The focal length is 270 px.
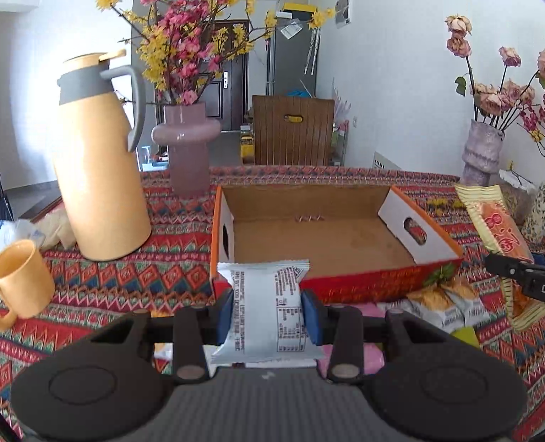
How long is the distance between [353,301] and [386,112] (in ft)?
4.999

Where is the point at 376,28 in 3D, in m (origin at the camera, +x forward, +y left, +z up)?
(1.344, -0.705, 1.312)

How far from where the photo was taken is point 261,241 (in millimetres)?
423

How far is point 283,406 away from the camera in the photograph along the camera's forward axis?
4.7 cm

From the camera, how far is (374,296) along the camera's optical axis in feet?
0.950

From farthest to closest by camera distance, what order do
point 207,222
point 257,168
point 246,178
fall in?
point 257,168 > point 246,178 > point 207,222

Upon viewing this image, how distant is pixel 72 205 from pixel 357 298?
410 mm

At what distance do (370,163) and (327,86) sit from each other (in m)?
1.264

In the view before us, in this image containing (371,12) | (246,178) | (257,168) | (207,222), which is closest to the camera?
(207,222)

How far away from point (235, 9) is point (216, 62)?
4.455m

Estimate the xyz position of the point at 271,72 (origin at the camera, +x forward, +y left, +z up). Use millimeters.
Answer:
(2752, 4, 1742)

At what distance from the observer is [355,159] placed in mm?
1964

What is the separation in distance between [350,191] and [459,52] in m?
0.547

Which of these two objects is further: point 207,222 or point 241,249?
point 207,222

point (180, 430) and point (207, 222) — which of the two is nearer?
point (180, 430)

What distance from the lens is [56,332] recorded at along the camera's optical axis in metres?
0.229

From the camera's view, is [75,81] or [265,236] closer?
[75,81]

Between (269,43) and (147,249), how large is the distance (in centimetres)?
305.0

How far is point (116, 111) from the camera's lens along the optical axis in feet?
0.997

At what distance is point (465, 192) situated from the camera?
218 millimetres

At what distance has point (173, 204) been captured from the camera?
525 mm

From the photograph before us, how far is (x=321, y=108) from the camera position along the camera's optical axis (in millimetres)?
1199

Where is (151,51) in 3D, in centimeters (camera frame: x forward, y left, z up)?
(31.9, 18.7, 26.6)
